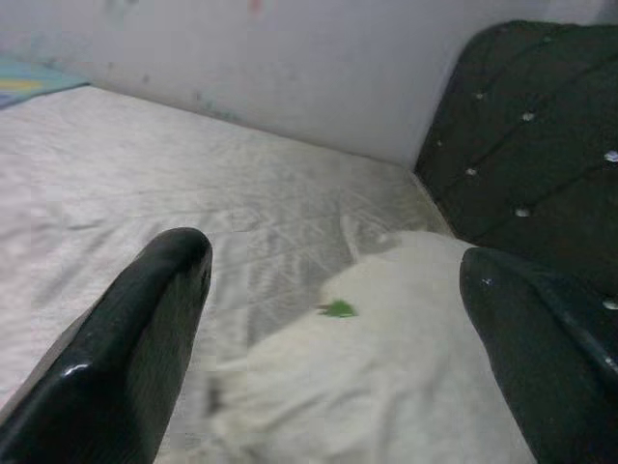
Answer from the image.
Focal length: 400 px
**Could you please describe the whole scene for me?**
A bed with a pale, wrinkled sheet stands against a light wall, with a dark, tufted headboard on the right. A whitish pillow lies near the headboard, and a small green leaf-like item rests on it. Two dark gripper fingers reach in from the lower left and right.

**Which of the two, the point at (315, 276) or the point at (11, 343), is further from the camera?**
the point at (315, 276)

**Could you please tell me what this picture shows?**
It shows a gripper's view of a small green leaf-like item on a whitish pillow, on a bed with a dark tufted headboard.

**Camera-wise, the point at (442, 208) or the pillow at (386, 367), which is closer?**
the pillow at (386, 367)

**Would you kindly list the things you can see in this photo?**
I can see a pale sheet, a whitish pillow, a small green leaf-like item, a dark studded headboard, a light wall, a bit of blue and yellow material, and two dark gripper fingers.

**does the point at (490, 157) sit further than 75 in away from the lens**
no

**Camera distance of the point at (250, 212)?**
35.4 in

